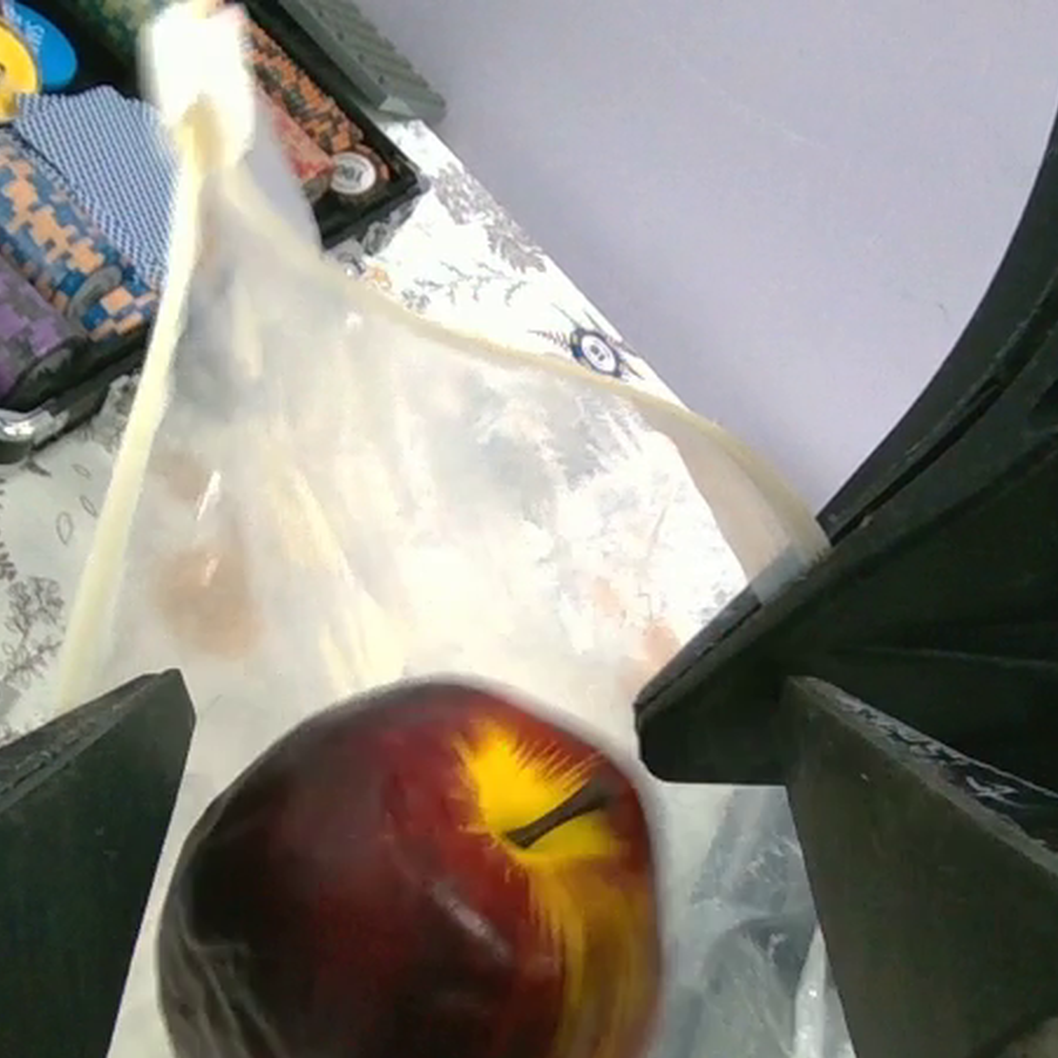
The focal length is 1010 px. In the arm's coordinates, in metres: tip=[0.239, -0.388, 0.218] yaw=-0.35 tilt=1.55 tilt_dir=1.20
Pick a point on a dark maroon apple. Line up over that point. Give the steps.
Dark maroon apple: at (409, 932)
Where the gripper would land: (478, 700)
Offset right in the image ≈ -0.011 m
Offset up in the image ≈ -0.037 m
Image right, in the arm's axes = (cos(yaw), sin(yaw)) = (cos(-0.35), sin(-0.35)) = (0.939, -0.343)
Image up, in the arm's axes = (-sin(yaw), cos(yaw)) = (0.343, 0.939)
Move = offset right · image right + offset up · image up = -0.011 · (0.939, -0.343) + (-0.037) · (0.343, 0.939) = (-0.023, -0.031) m
New position = tip + move = (0.239, -0.388) + (-0.023, -0.031) = (0.216, -0.419) m
Length of the move = √((-0.023)² + (-0.031)²) = 0.039 m
Lined up before moving (within 0.02 m)? 0.039 ≥ 0.02, so no
